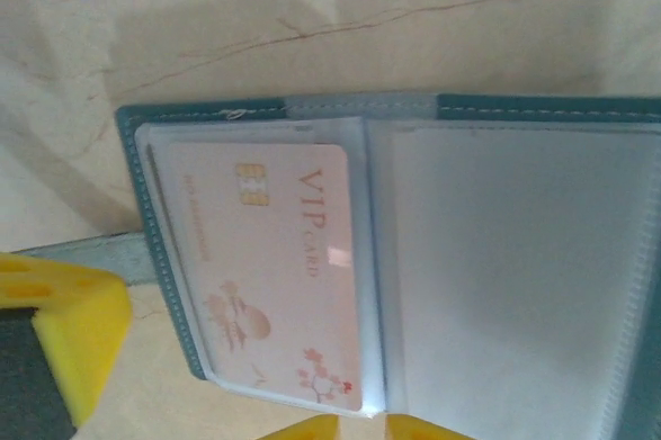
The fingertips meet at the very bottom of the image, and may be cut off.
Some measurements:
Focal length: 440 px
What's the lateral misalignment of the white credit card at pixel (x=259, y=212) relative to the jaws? 2.8 cm left
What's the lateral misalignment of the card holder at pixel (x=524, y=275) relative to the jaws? 4.2 cm right
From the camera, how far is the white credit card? Around 12.0 cm
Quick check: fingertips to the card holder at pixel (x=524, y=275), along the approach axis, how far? Around 3.5 cm
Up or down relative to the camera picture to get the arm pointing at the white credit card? Up
